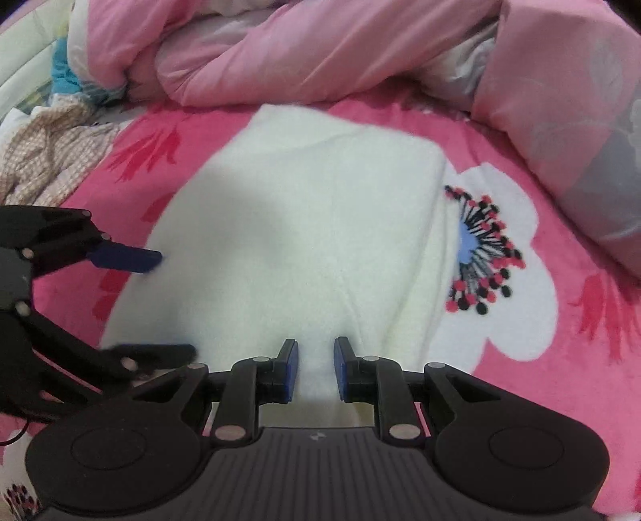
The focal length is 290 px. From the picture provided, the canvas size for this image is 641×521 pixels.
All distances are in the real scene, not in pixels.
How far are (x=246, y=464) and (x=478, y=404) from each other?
0.183ft

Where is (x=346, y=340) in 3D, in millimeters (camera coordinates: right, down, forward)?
(13, 27, 130)

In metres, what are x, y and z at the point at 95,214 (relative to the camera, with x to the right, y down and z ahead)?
(-0.272, -0.079, 0.287)

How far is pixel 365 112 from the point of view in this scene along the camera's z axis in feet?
1.03

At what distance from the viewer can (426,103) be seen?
0.33 metres

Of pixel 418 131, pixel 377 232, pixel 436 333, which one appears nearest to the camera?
pixel 377 232

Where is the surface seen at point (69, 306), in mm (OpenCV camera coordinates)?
(-260, 29, 233)

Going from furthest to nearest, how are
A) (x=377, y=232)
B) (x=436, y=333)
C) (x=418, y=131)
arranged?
(x=418, y=131), (x=436, y=333), (x=377, y=232)

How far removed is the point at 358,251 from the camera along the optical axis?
0.507ft

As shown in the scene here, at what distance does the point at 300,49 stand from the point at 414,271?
0.929ft

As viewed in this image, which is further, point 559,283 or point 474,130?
point 474,130

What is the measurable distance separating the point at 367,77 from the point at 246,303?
307mm

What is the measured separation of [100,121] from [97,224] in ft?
0.94

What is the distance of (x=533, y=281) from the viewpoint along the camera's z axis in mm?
219

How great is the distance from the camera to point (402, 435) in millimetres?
56

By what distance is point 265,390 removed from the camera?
0.301ft

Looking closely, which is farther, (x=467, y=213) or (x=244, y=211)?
(x=467, y=213)

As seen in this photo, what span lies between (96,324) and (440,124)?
0.44 m

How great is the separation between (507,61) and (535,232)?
182 millimetres

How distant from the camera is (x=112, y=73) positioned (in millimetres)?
291

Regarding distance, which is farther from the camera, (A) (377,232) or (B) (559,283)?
(B) (559,283)

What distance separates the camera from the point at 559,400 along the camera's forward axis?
17.1cm

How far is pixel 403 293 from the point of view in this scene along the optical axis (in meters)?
0.15
